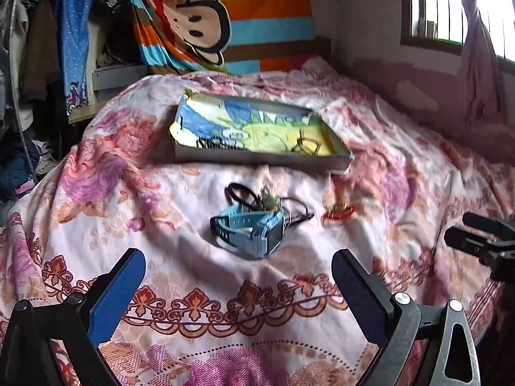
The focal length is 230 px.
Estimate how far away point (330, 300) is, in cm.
14.2
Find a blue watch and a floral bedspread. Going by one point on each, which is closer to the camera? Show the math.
Blue watch: pixel (253, 248), depth ~ 21.8 cm
Floral bedspread: pixel (215, 327), depth ~ 15.6 cm
Compare the depths: 15.6 < 21.8
Answer: floral bedspread
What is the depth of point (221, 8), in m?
1.295
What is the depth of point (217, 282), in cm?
19.1
